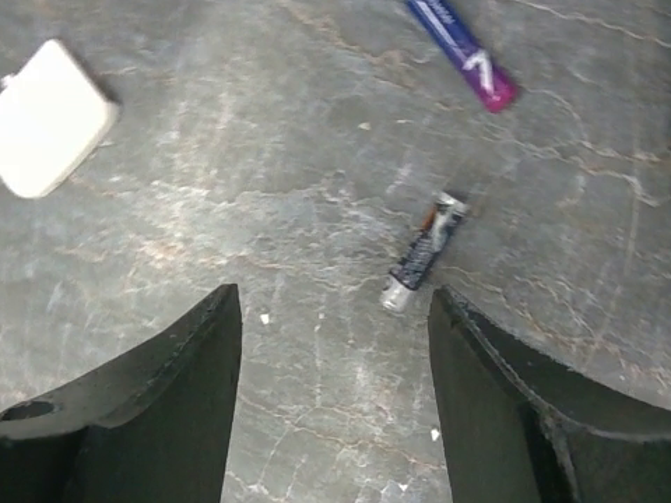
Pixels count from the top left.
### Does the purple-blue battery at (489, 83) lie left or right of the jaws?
right

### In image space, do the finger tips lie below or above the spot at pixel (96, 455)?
above

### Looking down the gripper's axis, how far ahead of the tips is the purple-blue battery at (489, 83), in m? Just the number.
0.064

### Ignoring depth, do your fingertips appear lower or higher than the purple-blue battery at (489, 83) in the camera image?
lower

